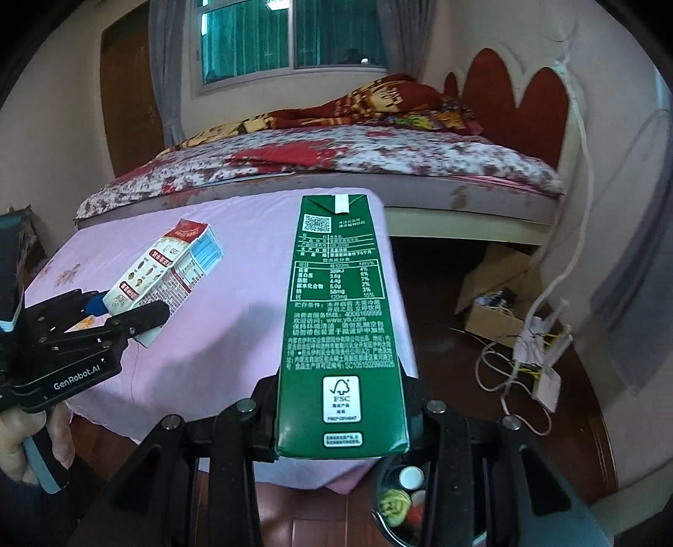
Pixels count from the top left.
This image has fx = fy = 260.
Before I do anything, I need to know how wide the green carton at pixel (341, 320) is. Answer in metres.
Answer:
0.037 metres
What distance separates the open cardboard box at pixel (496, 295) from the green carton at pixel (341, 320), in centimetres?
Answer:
100.3 centimetres
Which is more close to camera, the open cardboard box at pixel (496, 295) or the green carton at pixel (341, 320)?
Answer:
the green carton
